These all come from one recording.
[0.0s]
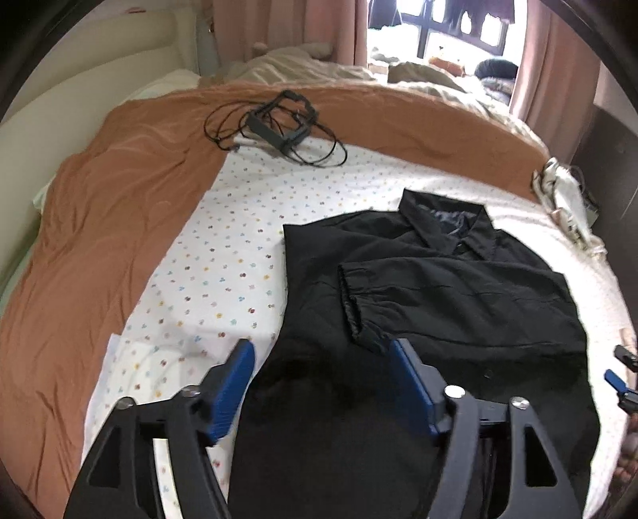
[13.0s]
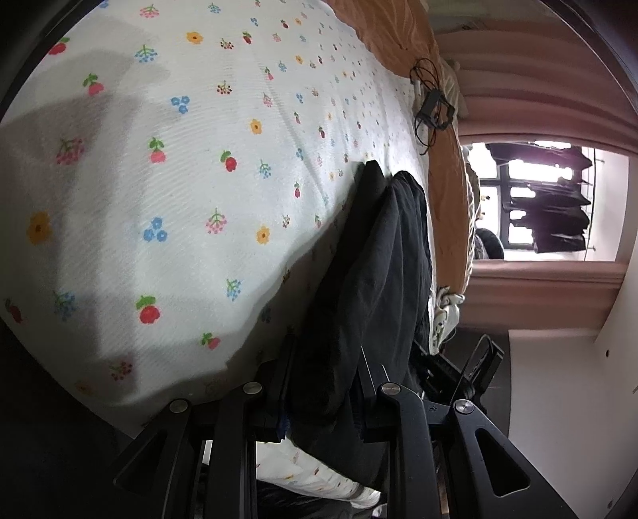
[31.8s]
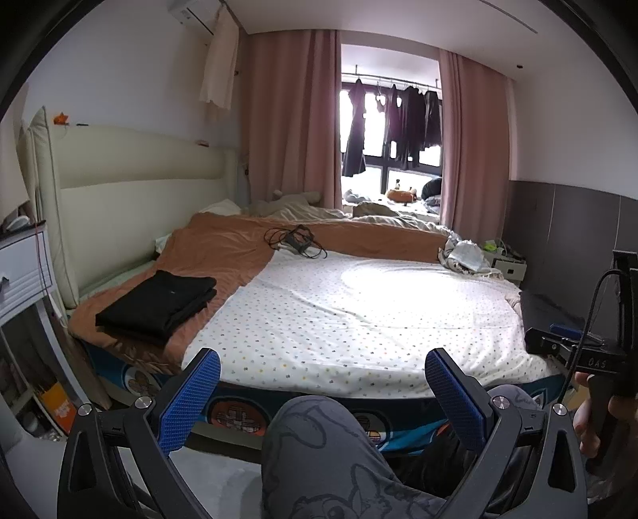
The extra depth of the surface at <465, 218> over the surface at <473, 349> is 1351 millimetres.
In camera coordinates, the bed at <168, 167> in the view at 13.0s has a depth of 55 millimetres.
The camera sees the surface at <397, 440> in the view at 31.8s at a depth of 463 millimetres.
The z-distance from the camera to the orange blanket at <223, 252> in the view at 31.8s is 1022 millimetres.
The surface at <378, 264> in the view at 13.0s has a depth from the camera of 141 millimetres.
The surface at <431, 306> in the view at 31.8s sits 719 millimetres from the camera.
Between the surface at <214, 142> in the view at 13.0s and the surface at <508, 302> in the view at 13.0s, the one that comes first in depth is the surface at <214, 142> in the view at 13.0s.
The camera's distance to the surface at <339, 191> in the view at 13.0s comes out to 158 millimetres.
